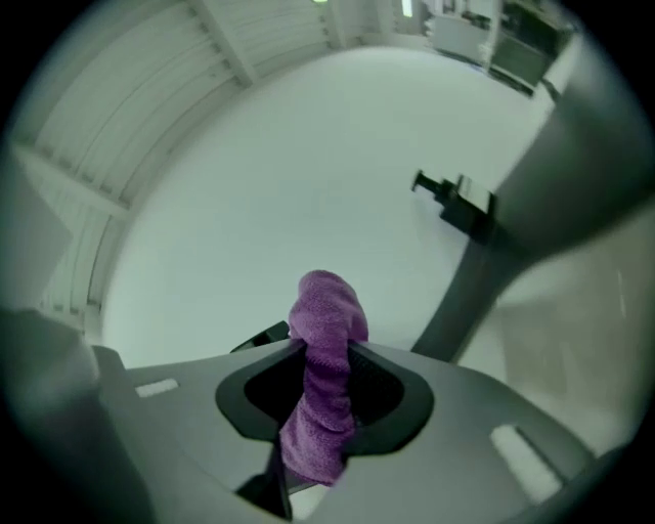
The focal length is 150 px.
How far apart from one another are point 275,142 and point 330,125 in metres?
0.170

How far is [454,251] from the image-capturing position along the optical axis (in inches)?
9.04

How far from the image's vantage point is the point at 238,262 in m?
0.307

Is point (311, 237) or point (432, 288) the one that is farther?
point (311, 237)

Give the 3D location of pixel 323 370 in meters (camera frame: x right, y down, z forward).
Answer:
(-0.003, 0.069, 0.086)

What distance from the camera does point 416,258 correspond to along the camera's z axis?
9.50 inches

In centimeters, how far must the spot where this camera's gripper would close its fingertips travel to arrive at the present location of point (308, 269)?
17.2

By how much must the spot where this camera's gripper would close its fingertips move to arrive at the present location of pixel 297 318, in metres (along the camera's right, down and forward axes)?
(-0.015, -0.013, -0.003)

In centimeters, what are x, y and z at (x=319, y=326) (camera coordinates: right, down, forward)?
(-0.6, 4.3, 9.6)

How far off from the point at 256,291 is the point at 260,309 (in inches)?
1.45

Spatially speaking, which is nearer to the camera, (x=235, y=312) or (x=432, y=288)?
(x=432, y=288)

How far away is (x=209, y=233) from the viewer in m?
0.352

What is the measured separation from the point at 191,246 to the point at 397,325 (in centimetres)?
54.6

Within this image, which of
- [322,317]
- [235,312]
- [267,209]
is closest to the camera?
[322,317]

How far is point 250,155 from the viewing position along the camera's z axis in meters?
0.399

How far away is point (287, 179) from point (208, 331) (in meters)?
0.399

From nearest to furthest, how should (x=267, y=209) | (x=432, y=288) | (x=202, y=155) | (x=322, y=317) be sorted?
(x=322, y=317) → (x=432, y=288) → (x=267, y=209) → (x=202, y=155)

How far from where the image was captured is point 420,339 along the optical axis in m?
0.201

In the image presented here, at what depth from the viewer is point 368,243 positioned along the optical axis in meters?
0.264

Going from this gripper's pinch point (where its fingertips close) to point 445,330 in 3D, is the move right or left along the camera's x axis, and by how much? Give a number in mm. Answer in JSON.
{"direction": "right", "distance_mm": 152}

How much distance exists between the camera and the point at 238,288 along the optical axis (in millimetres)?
291

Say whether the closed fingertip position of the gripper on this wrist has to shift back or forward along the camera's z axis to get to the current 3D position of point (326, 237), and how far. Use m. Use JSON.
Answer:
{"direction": "forward", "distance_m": 0.174}

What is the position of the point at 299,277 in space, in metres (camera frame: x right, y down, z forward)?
(-0.053, 0.029, 0.271)

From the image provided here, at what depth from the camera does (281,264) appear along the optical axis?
285 millimetres

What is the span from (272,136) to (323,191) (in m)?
0.321

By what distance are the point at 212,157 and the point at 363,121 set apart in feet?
1.967

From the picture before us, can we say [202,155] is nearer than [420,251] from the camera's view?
No
